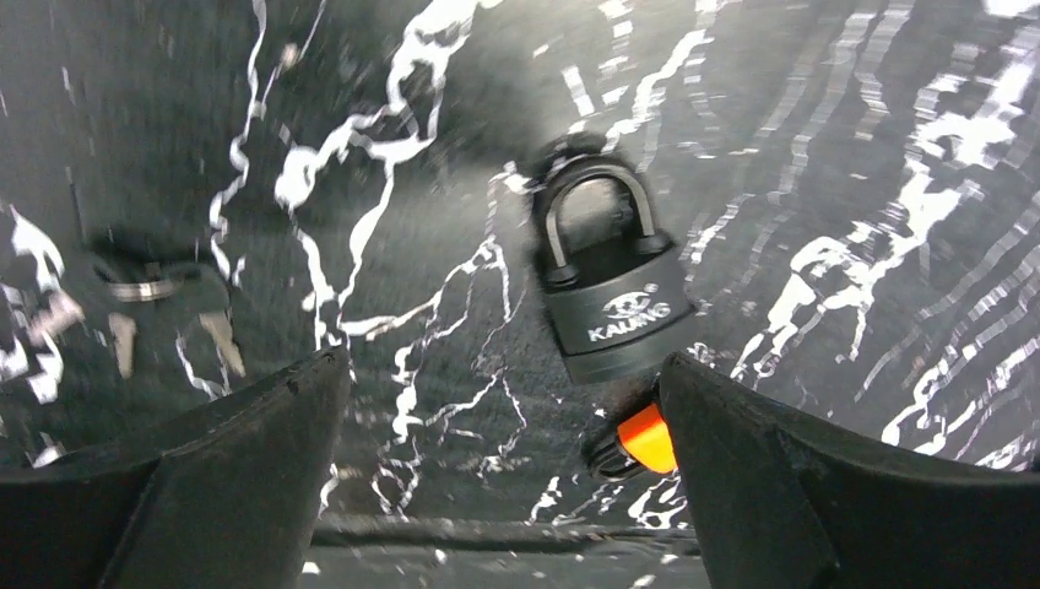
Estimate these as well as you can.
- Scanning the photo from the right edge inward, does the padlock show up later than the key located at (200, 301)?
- no
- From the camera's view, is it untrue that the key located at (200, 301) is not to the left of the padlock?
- yes
